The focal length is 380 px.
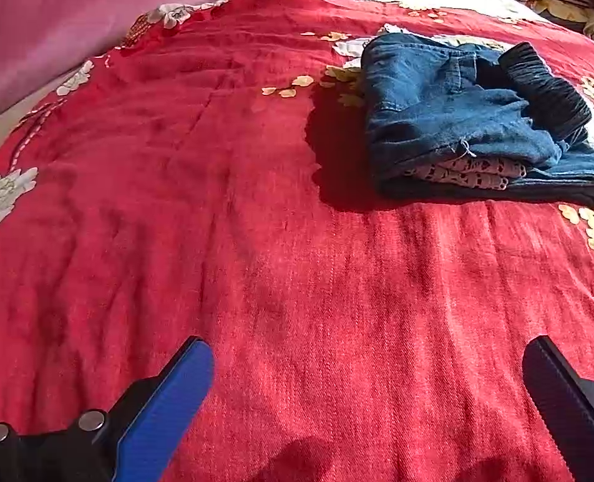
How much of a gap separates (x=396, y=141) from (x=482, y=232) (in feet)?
0.23

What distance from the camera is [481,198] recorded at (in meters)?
0.21

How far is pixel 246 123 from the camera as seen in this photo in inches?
11.34

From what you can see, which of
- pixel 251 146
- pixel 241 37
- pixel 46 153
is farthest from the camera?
pixel 241 37

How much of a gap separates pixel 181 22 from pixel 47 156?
1.136ft

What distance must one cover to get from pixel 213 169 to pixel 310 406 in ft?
0.53

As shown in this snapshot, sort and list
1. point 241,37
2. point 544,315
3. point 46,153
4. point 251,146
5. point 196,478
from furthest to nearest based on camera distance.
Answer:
point 241,37 > point 46,153 > point 251,146 > point 544,315 > point 196,478

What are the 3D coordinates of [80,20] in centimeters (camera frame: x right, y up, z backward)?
(-36.0, 33.7, -46.6)

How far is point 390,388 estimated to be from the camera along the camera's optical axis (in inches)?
5.94

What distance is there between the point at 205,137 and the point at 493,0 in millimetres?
973

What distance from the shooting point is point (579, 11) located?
117.7 cm

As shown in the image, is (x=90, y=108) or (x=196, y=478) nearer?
(x=196, y=478)

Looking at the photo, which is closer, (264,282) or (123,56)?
(264,282)

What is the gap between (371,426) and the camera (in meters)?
0.14

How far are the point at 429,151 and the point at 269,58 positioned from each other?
24.6cm

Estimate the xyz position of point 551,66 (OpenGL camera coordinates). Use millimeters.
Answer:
(332, 240, -395)

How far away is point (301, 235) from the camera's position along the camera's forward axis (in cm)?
20.3

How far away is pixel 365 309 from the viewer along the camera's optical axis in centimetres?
17.4

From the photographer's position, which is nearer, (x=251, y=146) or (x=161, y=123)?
(x=251, y=146)

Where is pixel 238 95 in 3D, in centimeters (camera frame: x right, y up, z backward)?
(-5.6, 12.9, -32.5)

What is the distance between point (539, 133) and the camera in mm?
191

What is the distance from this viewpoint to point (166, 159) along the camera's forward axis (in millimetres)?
263

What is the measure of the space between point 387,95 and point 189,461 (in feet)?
0.77
